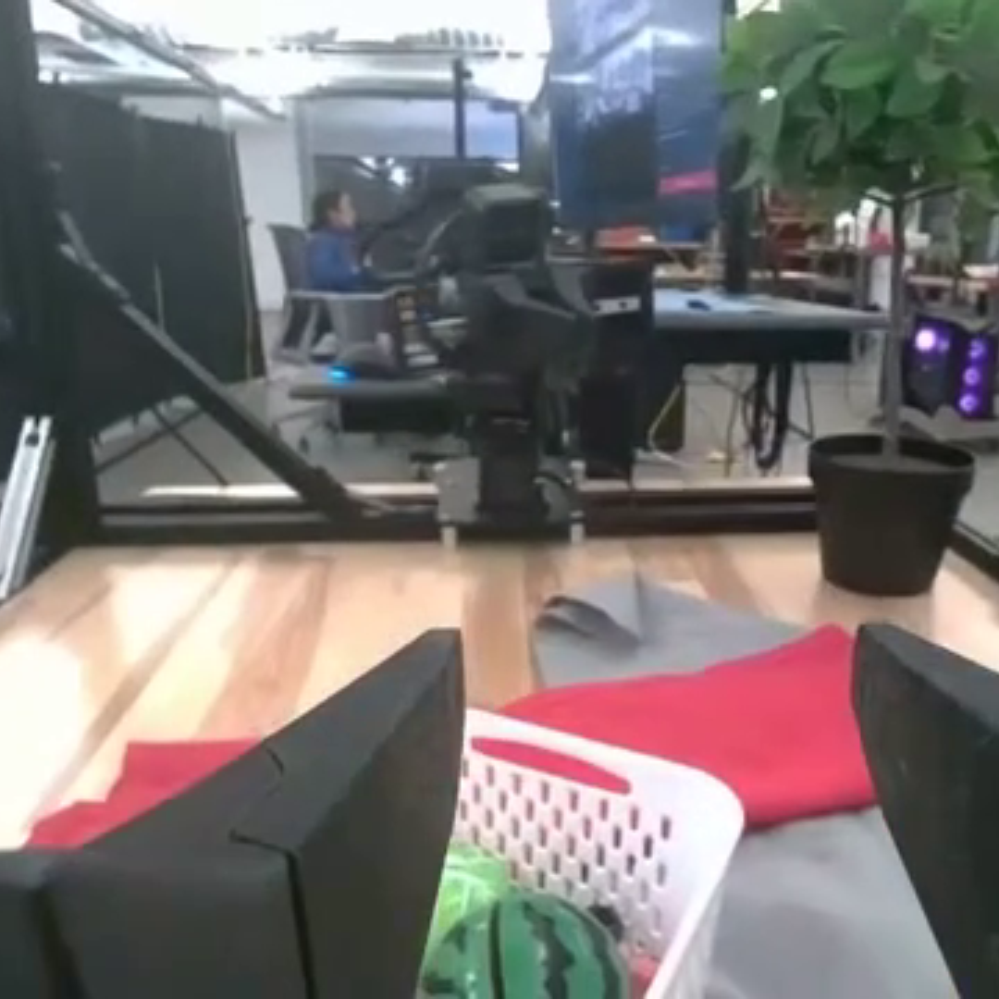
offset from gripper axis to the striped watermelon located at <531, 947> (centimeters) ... left 2.3, then down 14.6
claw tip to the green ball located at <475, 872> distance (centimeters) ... 20.2
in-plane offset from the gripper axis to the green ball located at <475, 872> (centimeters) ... left 4.2, then down 15.1
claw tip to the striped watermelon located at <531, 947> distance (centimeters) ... 17.5
